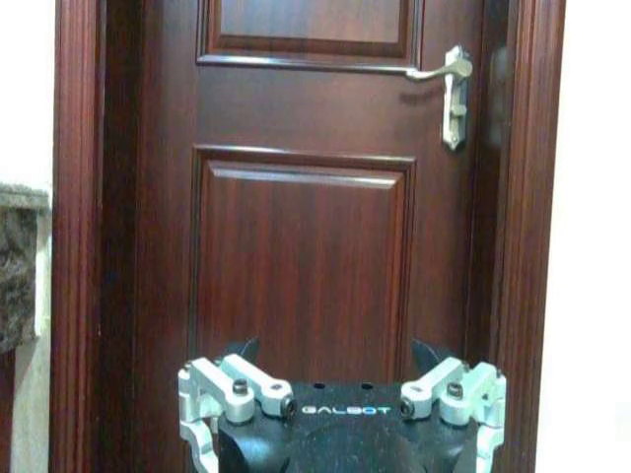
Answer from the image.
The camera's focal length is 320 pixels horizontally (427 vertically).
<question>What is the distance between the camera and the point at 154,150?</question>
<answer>~25.7 in</answer>
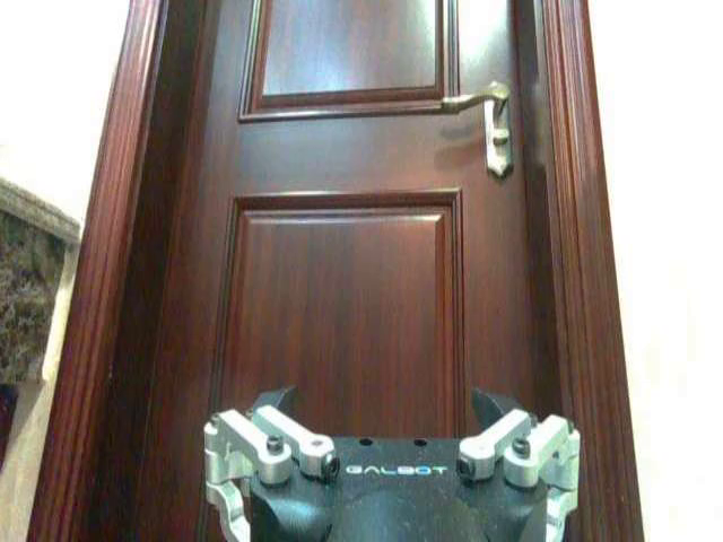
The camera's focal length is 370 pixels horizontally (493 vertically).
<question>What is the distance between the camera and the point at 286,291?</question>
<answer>~26.6 in</answer>
